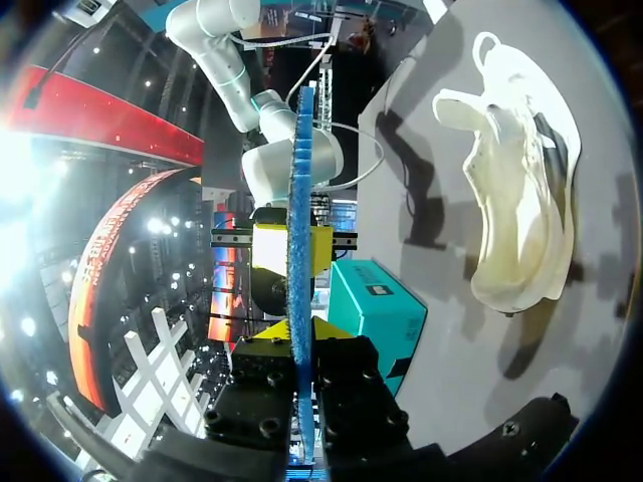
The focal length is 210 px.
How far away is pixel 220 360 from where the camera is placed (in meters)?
5.92

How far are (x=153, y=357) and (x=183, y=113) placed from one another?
6.23 meters

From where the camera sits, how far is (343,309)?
2.442 feet

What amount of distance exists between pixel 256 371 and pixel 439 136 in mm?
447

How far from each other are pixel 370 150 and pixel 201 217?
241.43 inches

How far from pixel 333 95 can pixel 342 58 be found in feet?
2.31

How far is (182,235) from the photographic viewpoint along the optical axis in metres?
5.13

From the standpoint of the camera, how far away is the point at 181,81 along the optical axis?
140.27 inches

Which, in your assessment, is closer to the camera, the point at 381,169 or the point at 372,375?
the point at 372,375

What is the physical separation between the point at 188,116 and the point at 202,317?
6152 millimetres

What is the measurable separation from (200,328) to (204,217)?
3.65 metres

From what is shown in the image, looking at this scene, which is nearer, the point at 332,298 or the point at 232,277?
the point at 332,298

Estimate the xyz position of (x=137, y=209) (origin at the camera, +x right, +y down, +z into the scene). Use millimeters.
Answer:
(-3861, -675, 3400)

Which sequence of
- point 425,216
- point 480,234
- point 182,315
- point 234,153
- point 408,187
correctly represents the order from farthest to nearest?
point 182,315
point 234,153
point 408,187
point 425,216
point 480,234

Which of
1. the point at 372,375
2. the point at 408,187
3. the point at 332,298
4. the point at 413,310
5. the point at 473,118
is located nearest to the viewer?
the point at 372,375

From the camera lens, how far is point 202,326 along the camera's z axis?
5.96 metres

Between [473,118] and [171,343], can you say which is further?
[171,343]

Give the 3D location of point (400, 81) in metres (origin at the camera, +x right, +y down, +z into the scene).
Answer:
(0.239, -0.442, 0.435)

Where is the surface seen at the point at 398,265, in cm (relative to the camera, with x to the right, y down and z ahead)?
(21.6, 6.5, 51.8)

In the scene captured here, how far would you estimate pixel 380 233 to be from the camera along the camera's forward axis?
26.04 inches

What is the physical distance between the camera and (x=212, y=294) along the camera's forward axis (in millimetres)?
6042

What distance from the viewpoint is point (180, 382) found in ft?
13.59

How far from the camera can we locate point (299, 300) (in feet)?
0.25
